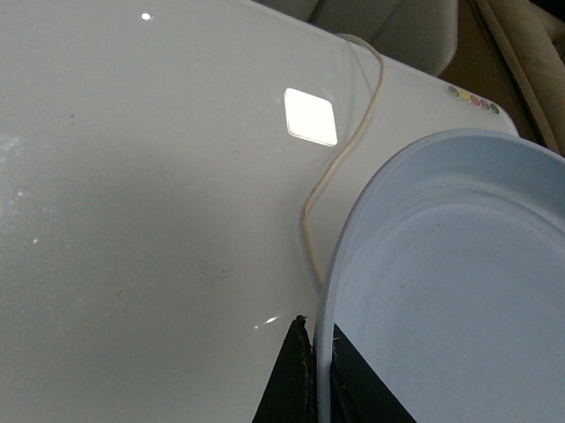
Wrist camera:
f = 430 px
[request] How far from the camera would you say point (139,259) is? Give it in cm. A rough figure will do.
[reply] 34 cm
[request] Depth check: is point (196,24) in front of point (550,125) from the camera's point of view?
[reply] yes
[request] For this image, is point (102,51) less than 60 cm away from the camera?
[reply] yes
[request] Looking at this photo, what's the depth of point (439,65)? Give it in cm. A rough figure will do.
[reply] 80 cm
